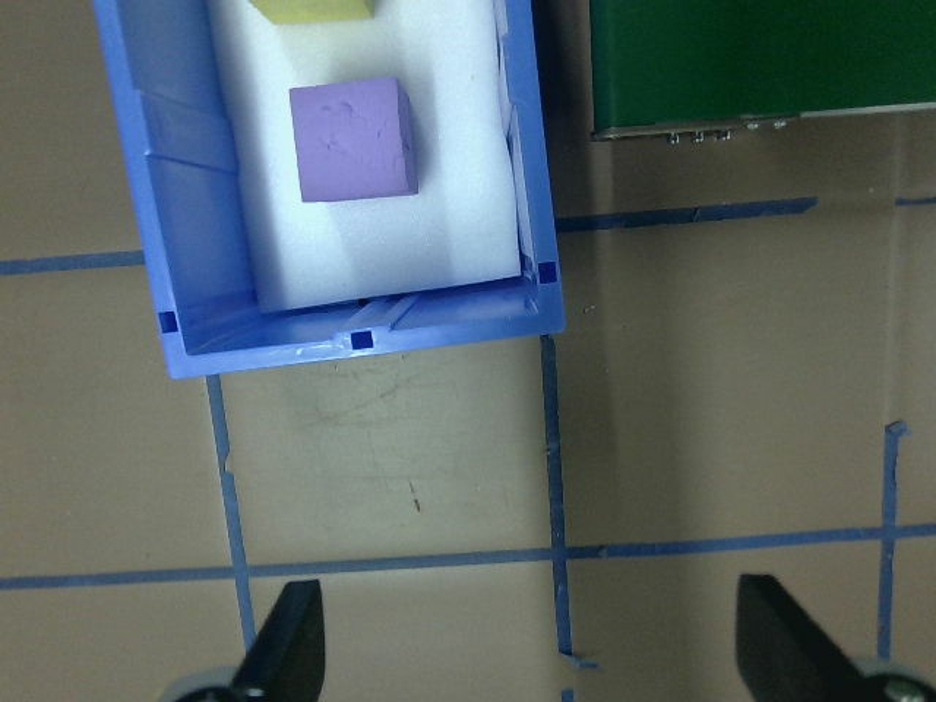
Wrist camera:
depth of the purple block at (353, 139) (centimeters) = 37.5
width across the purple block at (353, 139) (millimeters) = 62
